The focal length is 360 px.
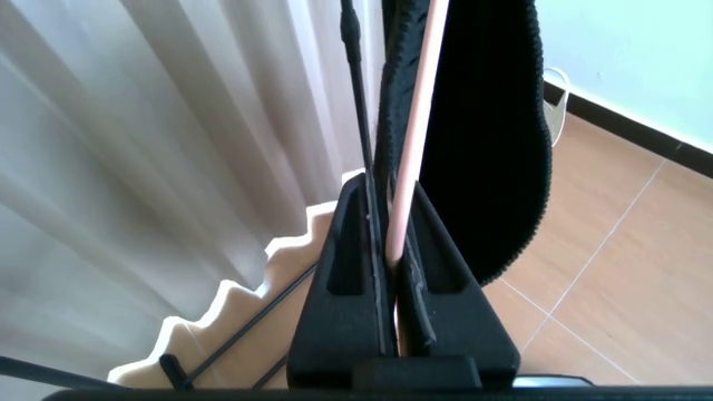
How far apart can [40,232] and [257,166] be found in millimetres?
508

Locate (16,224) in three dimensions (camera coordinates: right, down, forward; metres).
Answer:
(-0.624, 0.042, 0.667)

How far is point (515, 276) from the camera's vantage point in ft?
3.857

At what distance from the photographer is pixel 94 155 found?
27.54 inches

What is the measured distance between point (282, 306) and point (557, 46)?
1480 millimetres

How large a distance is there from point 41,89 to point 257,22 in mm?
414

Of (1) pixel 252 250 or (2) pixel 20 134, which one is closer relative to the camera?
(2) pixel 20 134

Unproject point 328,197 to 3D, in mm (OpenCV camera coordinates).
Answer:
(-97, -15, 1381)

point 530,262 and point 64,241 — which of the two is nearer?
point 64,241

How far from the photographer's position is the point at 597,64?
1393 millimetres

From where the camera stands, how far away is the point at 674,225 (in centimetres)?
118.8

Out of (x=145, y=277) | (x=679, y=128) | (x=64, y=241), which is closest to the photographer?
(x=64, y=241)

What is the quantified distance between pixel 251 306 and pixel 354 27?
0.974 m

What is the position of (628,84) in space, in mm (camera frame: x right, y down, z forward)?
(1024, -438, 1340)

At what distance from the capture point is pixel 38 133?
0.609m

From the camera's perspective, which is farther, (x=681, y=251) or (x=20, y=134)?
(x=681, y=251)

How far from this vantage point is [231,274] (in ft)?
3.953

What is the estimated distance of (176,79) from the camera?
29.22 inches

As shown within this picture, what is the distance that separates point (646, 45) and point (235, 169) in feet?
4.637

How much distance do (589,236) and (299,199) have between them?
99.8 centimetres

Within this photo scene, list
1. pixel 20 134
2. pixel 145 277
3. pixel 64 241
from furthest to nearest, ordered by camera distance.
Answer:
pixel 145 277, pixel 64 241, pixel 20 134

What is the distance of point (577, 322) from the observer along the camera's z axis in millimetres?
1067

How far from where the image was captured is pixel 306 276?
127.3 cm
